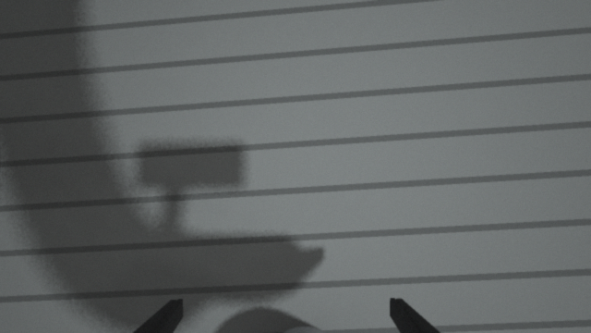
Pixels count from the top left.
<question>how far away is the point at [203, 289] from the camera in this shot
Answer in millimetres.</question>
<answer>Its depth is about 217 mm.</answer>
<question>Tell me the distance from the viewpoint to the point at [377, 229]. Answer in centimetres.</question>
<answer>Looks like 21.4 cm.</answer>
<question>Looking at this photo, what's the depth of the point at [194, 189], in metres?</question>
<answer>Looks like 0.222 m.</answer>
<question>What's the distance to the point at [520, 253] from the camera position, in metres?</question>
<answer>Roughly 0.208 m.</answer>
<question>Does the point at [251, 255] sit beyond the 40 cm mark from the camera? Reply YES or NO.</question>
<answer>NO.</answer>
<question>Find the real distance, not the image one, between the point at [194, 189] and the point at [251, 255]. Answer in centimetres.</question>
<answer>It comes to 6.7 cm.</answer>
